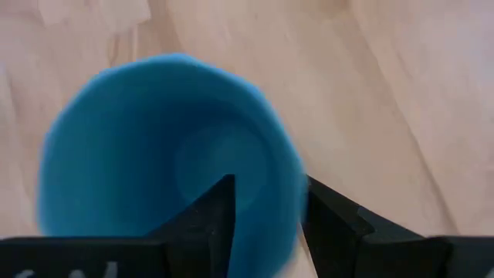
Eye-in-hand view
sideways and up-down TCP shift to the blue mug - 5cm left, then 2cm up
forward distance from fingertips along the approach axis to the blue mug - 4cm
